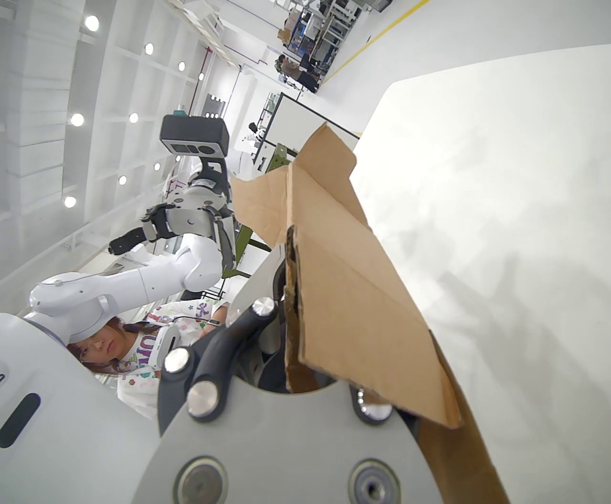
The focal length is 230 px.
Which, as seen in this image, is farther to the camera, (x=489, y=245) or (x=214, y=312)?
(x=214, y=312)

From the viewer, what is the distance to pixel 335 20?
365.8 cm

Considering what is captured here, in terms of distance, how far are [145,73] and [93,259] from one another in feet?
13.206

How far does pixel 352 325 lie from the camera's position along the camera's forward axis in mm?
68

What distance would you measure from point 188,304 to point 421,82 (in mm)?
1067

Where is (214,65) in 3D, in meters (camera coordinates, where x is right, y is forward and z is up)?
(-2.218, 5.543, 4.276)

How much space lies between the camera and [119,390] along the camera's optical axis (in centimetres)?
73.9

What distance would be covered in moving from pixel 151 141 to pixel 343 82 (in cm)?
474.9

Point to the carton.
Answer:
(343, 287)

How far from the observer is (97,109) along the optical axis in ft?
12.208

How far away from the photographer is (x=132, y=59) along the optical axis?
3900mm

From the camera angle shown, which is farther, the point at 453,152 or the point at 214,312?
the point at 214,312

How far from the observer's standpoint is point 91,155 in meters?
3.955

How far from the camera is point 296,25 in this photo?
12.871ft

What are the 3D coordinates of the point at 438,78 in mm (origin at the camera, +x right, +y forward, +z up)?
(221, 352, 255)

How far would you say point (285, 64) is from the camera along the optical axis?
428.7 centimetres

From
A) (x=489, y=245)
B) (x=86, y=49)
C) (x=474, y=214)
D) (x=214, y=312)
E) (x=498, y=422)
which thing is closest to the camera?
(x=498, y=422)

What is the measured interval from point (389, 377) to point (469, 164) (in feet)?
0.938
